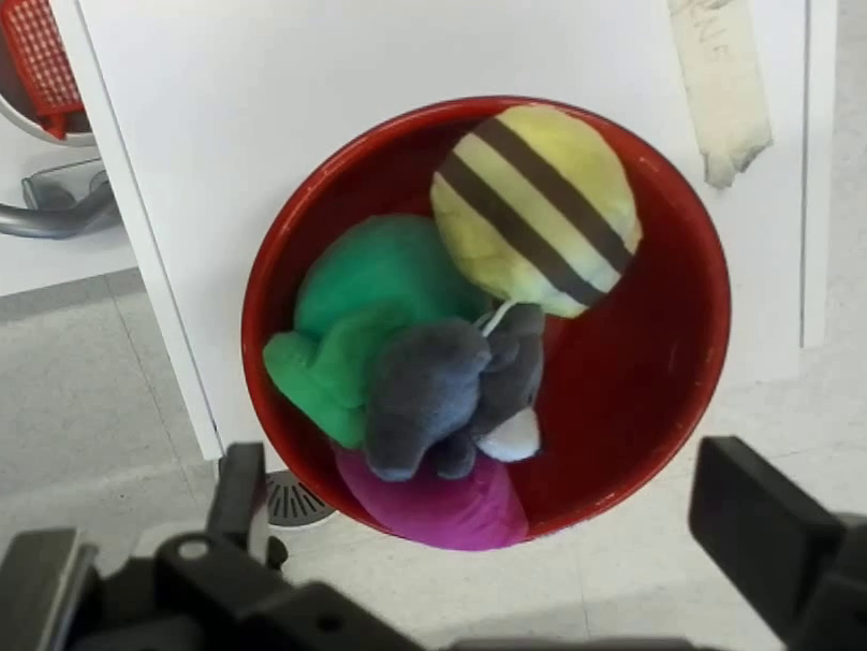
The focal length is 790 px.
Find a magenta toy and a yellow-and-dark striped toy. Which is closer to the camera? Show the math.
Magenta toy: at (444, 505), depth ≈ 24.8 cm
Yellow-and-dark striped toy: at (535, 210), depth ≈ 19.7 cm
Compare the depths: 19.7 < 24.8
Closer to the camera: yellow-and-dark striped toy
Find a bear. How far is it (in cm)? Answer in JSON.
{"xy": [431, 388], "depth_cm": 21.7}
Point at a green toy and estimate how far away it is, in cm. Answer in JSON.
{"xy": [385, 273], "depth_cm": 24.7}
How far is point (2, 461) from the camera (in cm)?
128.0
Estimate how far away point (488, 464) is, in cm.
24.9
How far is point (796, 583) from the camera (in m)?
0.13
